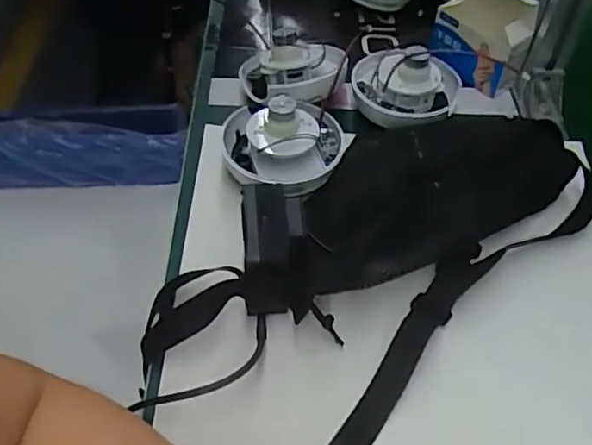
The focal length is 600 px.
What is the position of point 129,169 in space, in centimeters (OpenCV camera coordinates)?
(-22.4, -7.2, 81.9)

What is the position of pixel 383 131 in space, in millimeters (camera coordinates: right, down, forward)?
(79, -83, 544)

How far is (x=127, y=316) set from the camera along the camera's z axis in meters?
0.889

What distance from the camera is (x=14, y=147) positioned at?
76.5 cm

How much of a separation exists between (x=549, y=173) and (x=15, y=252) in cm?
72.3

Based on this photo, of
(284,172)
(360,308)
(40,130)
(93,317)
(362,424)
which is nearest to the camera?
(362,424)

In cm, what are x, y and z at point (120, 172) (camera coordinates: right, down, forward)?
(-23.8, -6.7, 82.2)

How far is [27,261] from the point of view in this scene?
0.875 m

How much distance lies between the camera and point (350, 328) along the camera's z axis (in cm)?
43.6

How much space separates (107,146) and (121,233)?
0.424ft

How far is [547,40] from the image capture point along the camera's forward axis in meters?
0.574

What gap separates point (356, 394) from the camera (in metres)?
0.414

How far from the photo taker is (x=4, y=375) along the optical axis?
340mm

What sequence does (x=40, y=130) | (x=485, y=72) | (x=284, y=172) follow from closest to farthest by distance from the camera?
(x=284, y=172) → (x=485, y=72) → (x=40, y=130)

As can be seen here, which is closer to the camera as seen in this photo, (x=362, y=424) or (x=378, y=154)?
(x=362, y=424)

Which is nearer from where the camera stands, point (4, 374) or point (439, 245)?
point (4, 374)

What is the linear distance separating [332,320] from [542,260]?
7.28 inches

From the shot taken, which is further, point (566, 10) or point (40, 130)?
point (40, 130)

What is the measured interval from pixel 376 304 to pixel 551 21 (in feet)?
1.076

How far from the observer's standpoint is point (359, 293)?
1.464 ft

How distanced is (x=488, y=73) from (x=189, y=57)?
2.633 feet

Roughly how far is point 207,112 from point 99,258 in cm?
38.0

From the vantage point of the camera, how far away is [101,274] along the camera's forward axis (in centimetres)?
87.6
